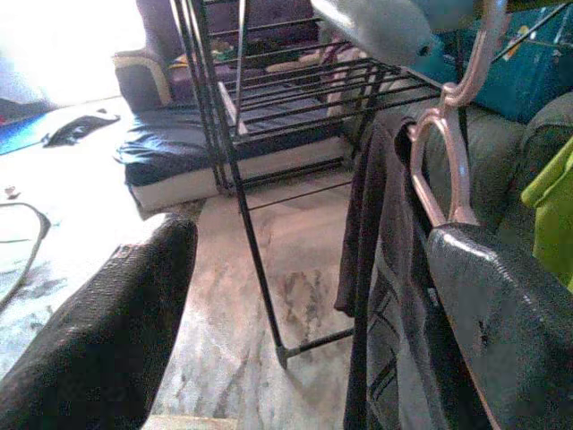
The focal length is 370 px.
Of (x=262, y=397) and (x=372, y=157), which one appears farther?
(x=262, y=397)

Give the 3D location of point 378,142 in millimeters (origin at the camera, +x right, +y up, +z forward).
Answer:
(75, 62, 318)

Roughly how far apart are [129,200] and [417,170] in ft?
4.702

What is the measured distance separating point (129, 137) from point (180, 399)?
40.02 inches

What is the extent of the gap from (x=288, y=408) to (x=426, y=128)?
75.7 centimetres

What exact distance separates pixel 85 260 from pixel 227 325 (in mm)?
591

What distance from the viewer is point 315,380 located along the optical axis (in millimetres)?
850

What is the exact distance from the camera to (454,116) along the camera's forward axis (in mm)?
206

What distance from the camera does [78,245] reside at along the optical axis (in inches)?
50.59

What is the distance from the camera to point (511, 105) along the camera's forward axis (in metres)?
0.857

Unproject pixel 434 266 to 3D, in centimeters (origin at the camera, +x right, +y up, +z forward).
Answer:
(3.8, -1.4, 9.8)

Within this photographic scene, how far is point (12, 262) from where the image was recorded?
48.29 inches

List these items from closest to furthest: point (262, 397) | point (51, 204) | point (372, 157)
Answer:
1. point (372, 157)
2. point (262, 397)
3. point (51, 204)

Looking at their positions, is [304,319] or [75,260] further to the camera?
[75,260]

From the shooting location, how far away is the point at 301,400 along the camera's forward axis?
0.816 metres

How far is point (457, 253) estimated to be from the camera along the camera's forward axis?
0.273ft

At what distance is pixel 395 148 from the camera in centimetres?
27.7
